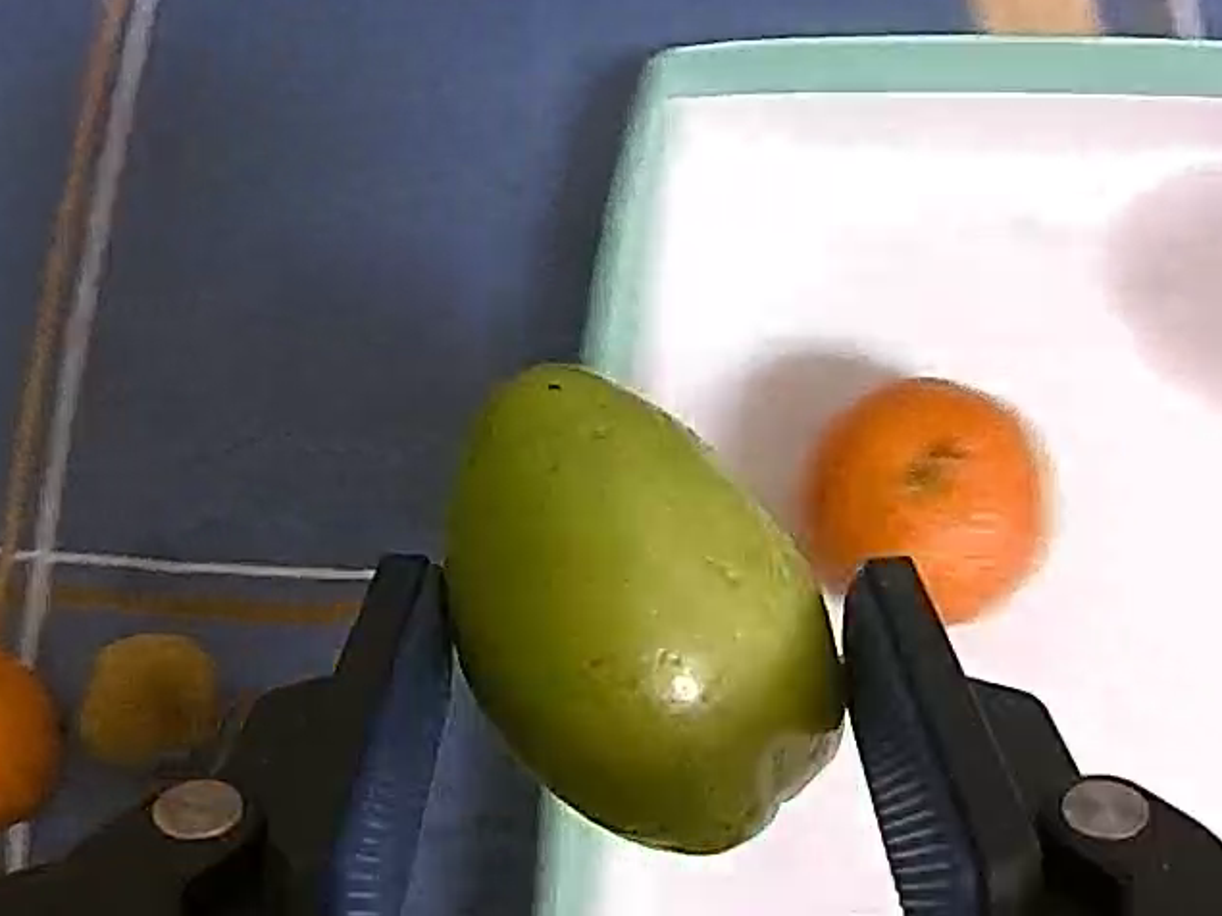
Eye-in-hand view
Give me the width of the green mango, please. [millimetres] Digits only.
35

how big is the green mango lengthwise
[millimetres] Digits only.
49

